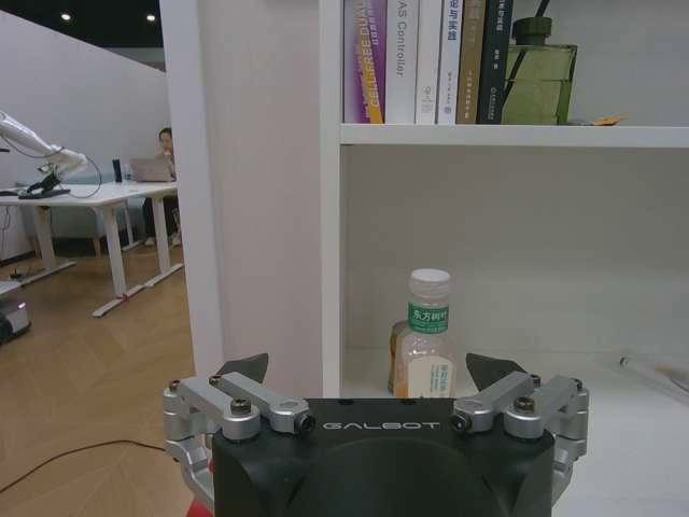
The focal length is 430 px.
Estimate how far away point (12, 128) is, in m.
2.475
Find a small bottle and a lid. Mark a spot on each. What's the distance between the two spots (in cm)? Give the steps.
Small bottle: pixel (424, 363), depth ≈ 42.0 cm
Lid: pixel (426, 282), depth ≈ 41.3 cm
Gap in the image plane ≈ 8.0 cm
Depth gap = 42.0 - 41.3 = 0.7 cm
Straight-line distance = √(gap in the image plane² + depth gap²) = √(8.0² + 0.7²) = 8.0 cm
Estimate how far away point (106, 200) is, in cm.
269.4
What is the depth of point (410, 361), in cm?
42.5
